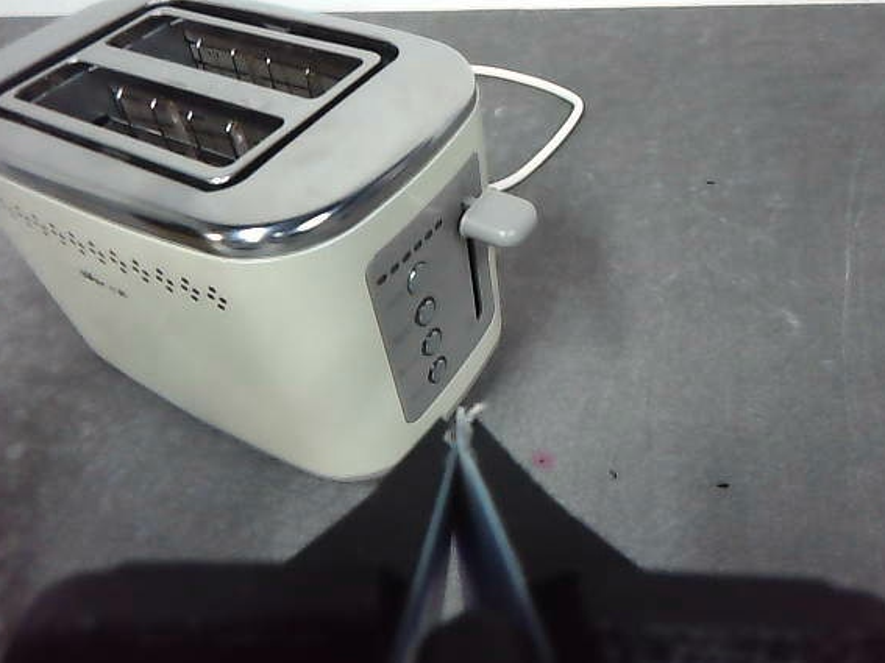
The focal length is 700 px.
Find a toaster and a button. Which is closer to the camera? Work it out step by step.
Toaster: at (241, 187), depth ≈ 25.0 cm
Button: at (431, 343), depth ≈ 32.4 cm
Depths: 25.0 < 32.4
Closer to the camera: toaster
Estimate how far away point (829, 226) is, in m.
0.47
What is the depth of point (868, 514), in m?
0.33
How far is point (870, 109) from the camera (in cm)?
55.6
